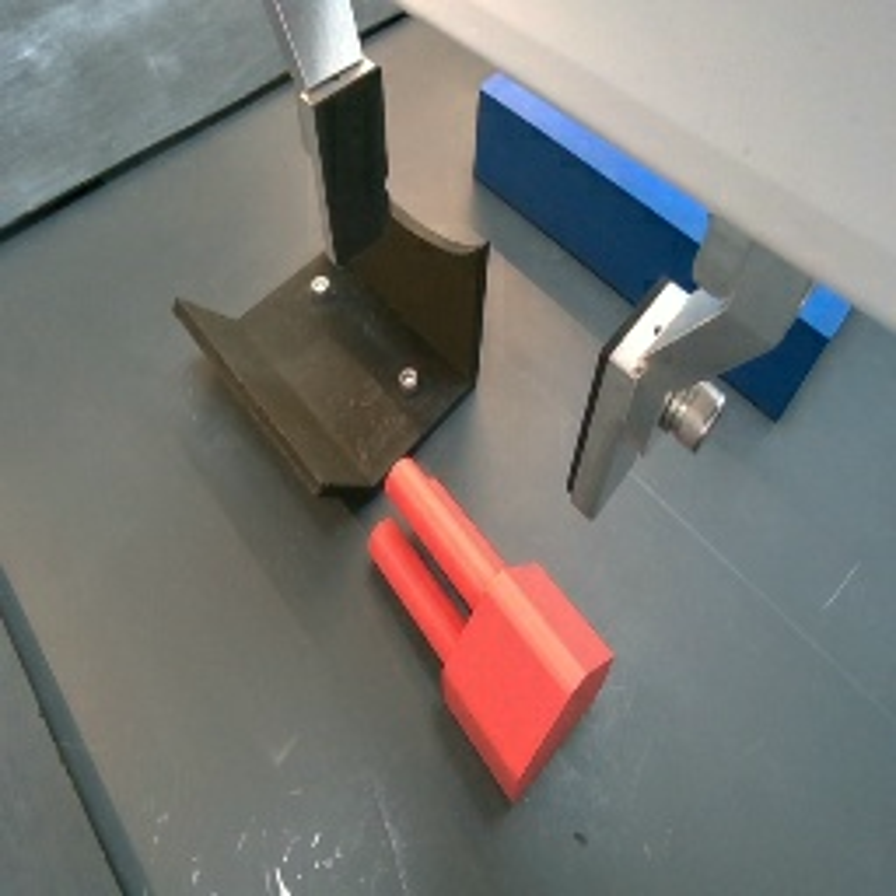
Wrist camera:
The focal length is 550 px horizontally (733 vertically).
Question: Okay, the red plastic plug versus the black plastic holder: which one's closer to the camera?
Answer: The red plastic plug

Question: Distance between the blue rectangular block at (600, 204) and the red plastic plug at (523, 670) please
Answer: 21.8 centimetres

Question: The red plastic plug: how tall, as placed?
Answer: 5.3 centimetres

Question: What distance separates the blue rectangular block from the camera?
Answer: 31.7 centimetres

